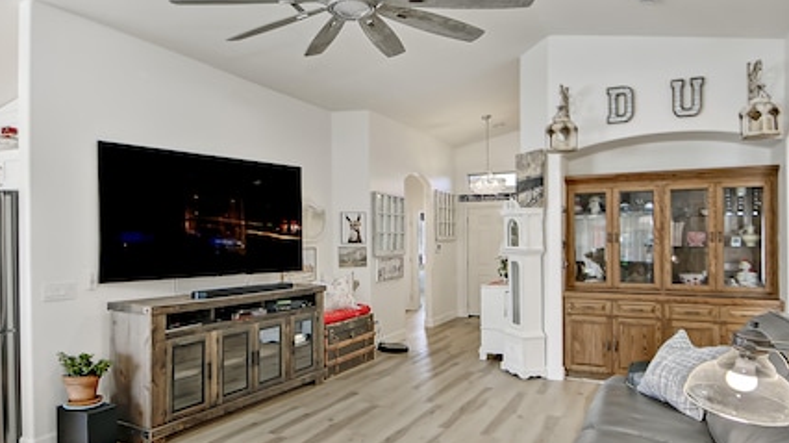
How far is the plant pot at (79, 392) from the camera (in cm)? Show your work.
Edges: (62, 379), (100, 379)
Physical size: about 24.3 cm
Apparent size = 100 - 62 = 38 px
Focal length: about 540 px
Depth = focal length * physical size / apparent size = 540 * 24.3 / 38 = 345.3 cm
